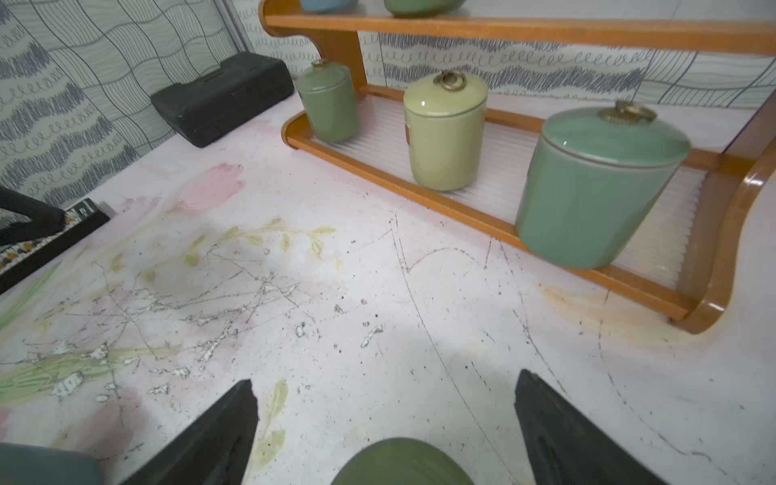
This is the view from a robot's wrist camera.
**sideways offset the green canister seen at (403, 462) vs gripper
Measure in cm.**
right 0.7

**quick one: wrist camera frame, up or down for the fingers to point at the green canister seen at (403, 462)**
down

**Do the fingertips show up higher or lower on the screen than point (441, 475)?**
higher

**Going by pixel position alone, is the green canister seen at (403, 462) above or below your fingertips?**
below

